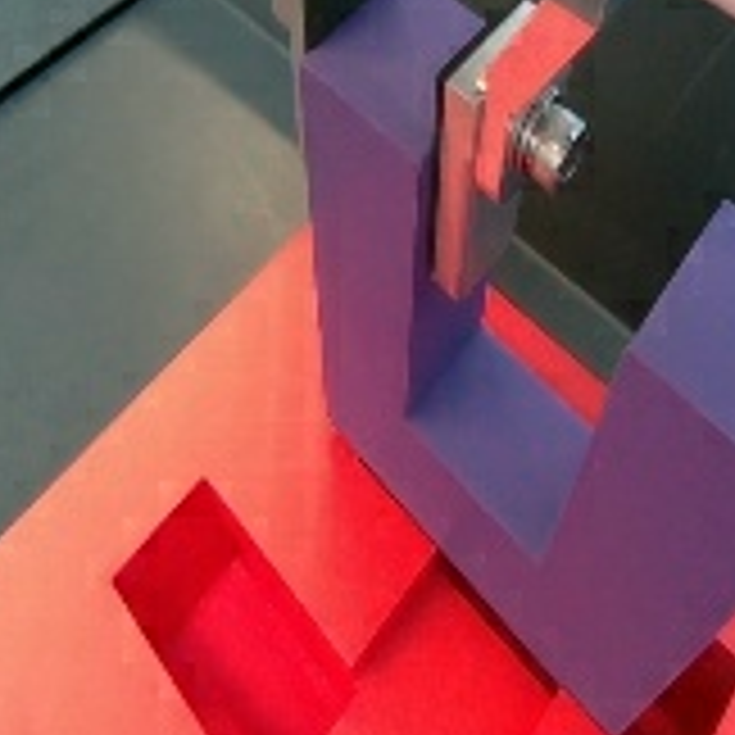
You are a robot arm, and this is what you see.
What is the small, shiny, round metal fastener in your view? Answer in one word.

Bolt

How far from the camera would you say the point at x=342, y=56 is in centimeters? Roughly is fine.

around 14 centimeters

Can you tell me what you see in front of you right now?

A purple U-shaped piece stands over a red surface with recesses cut into it, with a metal bracket and a bolt near the top and a grey surface behind.

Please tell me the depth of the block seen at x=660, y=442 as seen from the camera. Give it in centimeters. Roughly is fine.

around 11 centimeters

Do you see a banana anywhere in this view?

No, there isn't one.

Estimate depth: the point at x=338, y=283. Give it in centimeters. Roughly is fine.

around 17 centimeters

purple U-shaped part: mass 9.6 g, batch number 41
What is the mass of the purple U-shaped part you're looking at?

9.6 g

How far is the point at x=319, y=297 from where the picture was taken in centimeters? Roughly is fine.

around 18 centimeters

